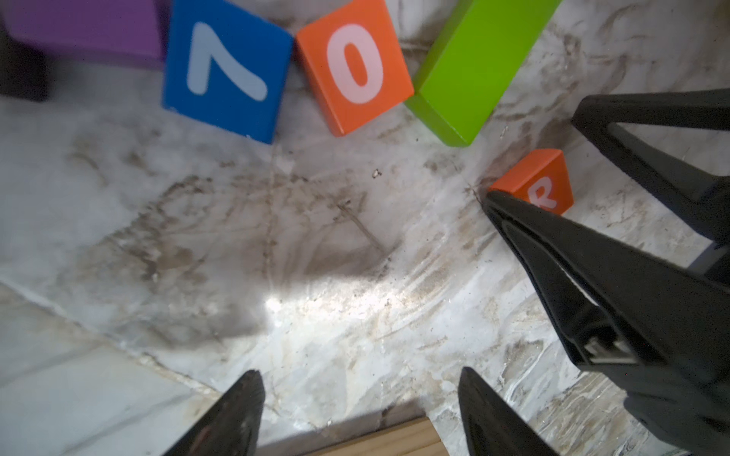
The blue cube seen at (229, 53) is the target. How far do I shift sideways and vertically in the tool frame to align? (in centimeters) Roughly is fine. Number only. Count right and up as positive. (-4, 10)
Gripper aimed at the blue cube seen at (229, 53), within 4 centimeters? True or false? False
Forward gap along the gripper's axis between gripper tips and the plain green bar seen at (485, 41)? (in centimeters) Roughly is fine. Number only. 4
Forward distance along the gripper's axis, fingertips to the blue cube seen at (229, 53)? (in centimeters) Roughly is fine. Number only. 2
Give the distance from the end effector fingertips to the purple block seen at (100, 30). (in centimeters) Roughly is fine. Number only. 12
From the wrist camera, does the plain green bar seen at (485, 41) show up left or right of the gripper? right
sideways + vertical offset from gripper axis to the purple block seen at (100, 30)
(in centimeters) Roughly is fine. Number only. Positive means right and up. (-6, 10)
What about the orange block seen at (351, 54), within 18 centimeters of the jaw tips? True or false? True
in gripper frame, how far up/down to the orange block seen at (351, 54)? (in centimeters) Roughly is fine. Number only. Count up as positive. 10
